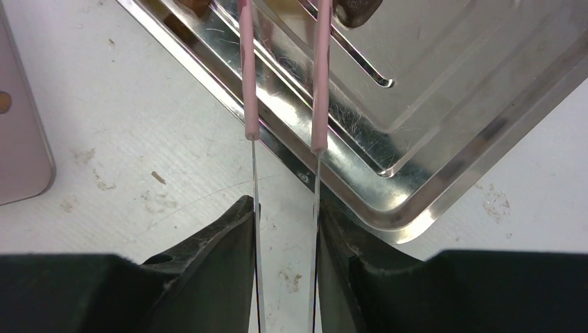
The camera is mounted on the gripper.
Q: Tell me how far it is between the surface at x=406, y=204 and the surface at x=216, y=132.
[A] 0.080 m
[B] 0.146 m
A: [B]
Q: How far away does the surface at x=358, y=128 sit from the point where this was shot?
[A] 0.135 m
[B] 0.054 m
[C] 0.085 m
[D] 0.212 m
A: [D]
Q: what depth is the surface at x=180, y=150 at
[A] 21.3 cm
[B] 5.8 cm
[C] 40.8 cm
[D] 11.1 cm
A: [A]
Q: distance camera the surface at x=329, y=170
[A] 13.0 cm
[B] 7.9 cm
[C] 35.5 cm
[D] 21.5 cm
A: [D]
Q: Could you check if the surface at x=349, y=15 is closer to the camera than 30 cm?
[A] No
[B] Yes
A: [B]
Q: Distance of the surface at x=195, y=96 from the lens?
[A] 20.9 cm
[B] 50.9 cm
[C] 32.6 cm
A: [A]
